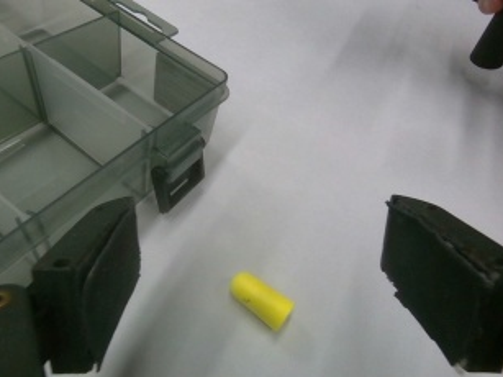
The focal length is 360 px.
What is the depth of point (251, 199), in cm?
17.0
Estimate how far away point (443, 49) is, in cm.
30.6
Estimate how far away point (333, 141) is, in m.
0.207
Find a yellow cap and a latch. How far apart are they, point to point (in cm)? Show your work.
Yellow cap: pixel (264, 299), depth ≈ 13.0 cm
Latch: pixel (177, 174), depth ≈ 13.8 cm
Gap in the image plane ≈ 5.6 cm
Depth gap = 13.8 - 13.0 = 0.8 cm
Straight-line distance = sqrt(gap in the image plane^2 + depth gap^2) = sqrt(5.6^2 + 0.8^2) = 5.7 cm
